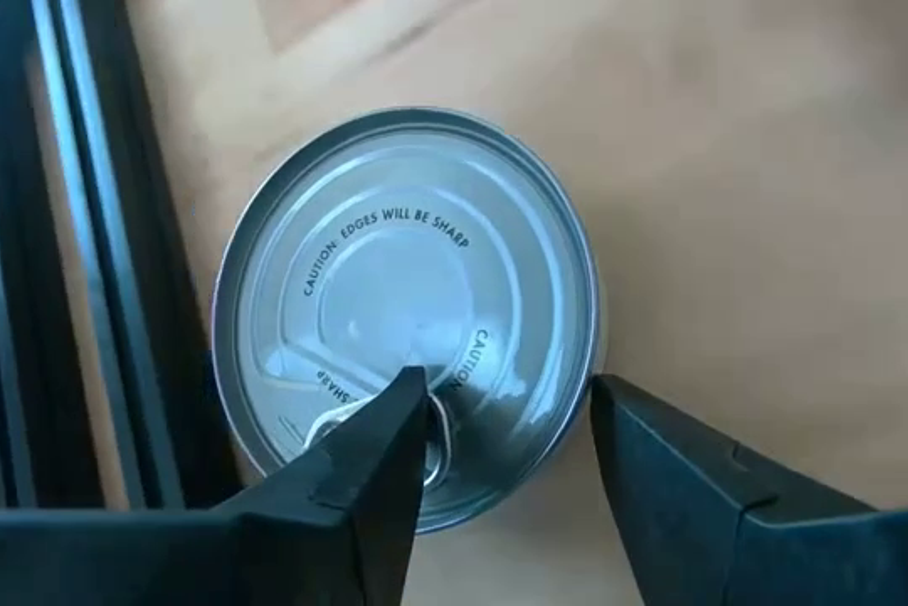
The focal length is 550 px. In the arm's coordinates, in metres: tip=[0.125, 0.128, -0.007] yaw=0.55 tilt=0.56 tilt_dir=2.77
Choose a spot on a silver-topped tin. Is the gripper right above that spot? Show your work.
Silver-topped tin: at (406, 312)
Where the gripper would land: (517, 403)
Offset right in the picture ≈ -0.022 m
Offset up in the picture ≈ 0.019 m
Picture right, in the arm's axes = (cos(yaw), sin(yaw)) = (cos(0.55), sin(0.55)) = (0.853, 0.523)
Picture up, in the arm's axes = (-sin(yaw), cos(yaw)) = (-0.523, 0.853)
Move = offset right × picture right + offset up × picture up = -0.022 × (0.853, 0.523) + 0.019 × (-0.523, 0.853) = (-0.029, 0.005) m
Goal = tip + move = (0.125, 0.128) + (-0.029, 0.005) = (0.096, 0.133) m
Distance to move = √((-0.029)² + 0.005²) = 0.029 m
Lined up (within 0.02 m)? 0.029 ≥ 0.02, so no
